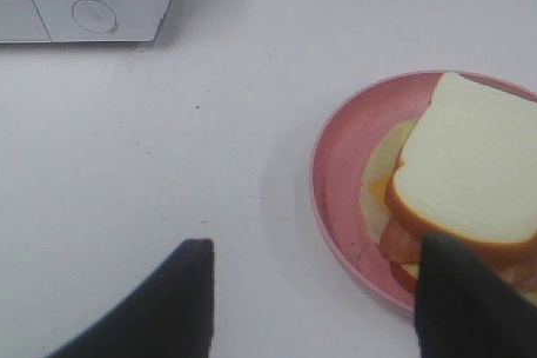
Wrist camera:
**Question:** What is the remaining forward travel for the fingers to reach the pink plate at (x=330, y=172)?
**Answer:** 294 millimeters.

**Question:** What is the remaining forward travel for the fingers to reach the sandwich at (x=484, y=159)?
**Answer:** 243 millimeters.

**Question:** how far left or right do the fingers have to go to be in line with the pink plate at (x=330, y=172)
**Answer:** Right by 18 millimeters.

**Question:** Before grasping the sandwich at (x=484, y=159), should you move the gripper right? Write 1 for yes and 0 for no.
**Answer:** 1

